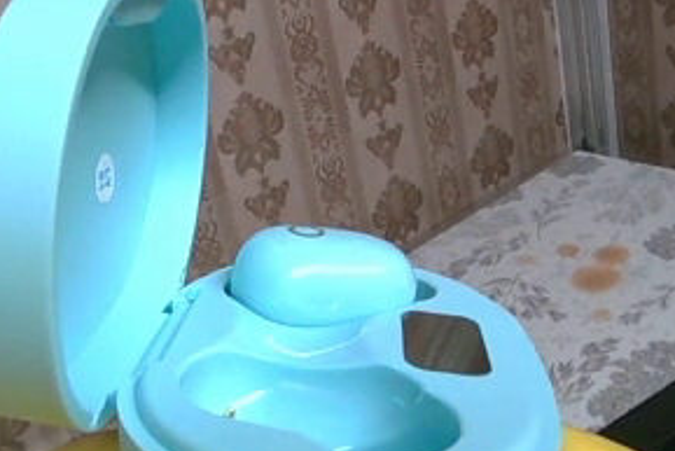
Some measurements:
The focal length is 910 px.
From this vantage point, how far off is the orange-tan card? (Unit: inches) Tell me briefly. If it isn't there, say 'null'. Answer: null
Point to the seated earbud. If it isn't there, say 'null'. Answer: (314, 283)
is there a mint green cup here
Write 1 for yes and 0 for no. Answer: 0
